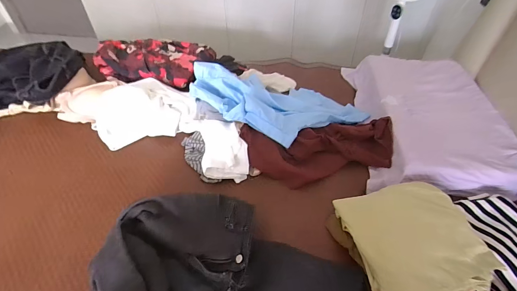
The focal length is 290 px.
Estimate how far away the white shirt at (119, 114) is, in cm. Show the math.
Edges: (67, 122), (187, 92)
True span ≈ 38.0 cm
Span in the image = √((187 − 67)² + (122 − 92)²) = 124 px
Depth = focal length × true span / span in the image = 290 × 38.0 / 124 = 88.9 cm
